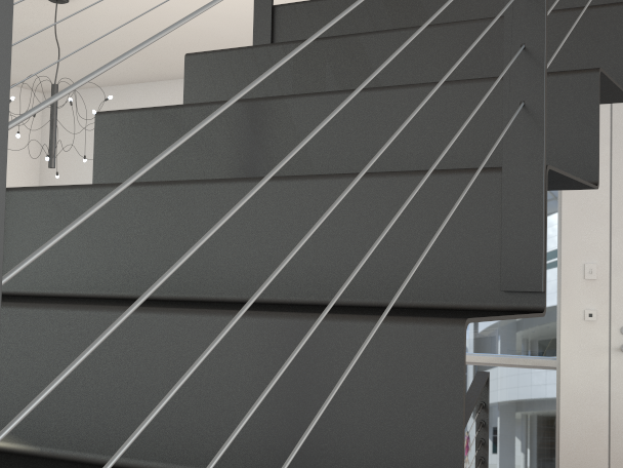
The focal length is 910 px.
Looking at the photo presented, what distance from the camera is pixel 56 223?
1383 mm

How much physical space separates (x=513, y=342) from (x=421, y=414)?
3671 mm

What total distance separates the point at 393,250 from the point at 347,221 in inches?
2.9

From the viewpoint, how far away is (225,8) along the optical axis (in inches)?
157

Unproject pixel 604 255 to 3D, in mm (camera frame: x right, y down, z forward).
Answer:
(1343, 97, 4076)

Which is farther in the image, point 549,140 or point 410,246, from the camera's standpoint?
point 549,140

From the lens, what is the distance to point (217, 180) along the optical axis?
4.06ft

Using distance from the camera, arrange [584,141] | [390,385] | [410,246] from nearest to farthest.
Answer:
[390,385]
[410,246]
[584,141]

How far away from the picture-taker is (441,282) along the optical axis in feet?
3.47

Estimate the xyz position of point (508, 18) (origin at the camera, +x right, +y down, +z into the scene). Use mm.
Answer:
(226, -246, 1025)

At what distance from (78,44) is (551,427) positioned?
3.01 metres

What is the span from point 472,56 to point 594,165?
0.44 m

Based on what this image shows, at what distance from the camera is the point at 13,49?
4.87 metres

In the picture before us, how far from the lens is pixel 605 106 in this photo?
411 centimetres

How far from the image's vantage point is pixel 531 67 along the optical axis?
1008mm

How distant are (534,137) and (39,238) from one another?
77 cm

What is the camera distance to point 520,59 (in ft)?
3.33

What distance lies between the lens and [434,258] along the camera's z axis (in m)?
1.06

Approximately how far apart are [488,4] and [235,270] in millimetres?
929

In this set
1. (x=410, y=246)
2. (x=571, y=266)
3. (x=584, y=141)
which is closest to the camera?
(x=410, y=246)

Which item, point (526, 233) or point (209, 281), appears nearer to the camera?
point (526, 233)

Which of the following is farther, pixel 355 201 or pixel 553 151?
pixel 553 151

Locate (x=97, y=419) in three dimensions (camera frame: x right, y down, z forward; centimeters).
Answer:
(-23, 20, 99)
